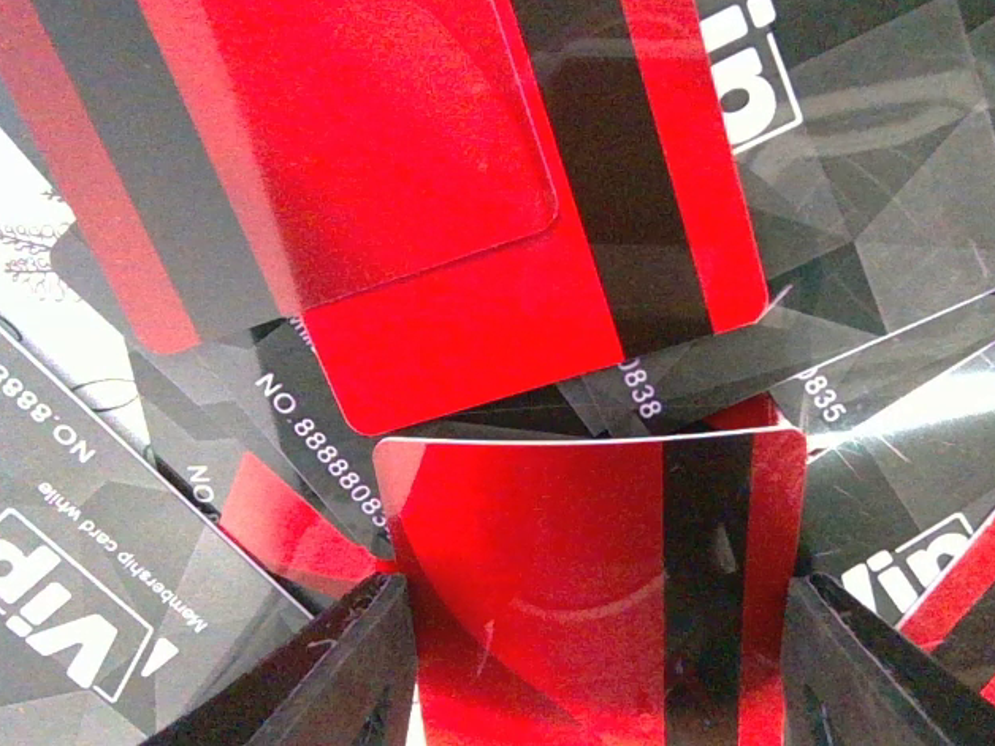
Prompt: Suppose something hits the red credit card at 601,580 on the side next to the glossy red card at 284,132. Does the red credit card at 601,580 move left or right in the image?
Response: Right

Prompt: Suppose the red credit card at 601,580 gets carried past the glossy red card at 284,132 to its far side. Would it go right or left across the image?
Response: Left

